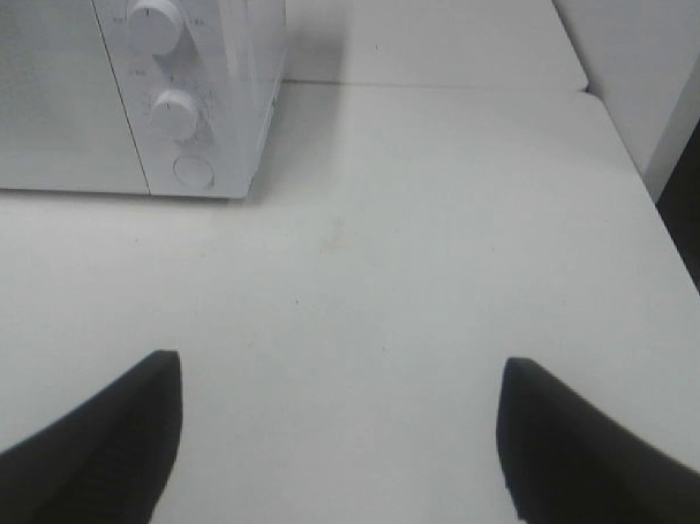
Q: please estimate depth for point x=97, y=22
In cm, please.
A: ~42.5 cm
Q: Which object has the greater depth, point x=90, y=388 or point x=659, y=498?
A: point x=90, y=388
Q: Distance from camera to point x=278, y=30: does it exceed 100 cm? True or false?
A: false
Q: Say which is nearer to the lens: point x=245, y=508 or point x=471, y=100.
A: point x=245, y=508
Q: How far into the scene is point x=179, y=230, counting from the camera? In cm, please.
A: ~53.2 cm
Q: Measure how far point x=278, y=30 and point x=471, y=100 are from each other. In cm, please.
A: ~24.0 cm
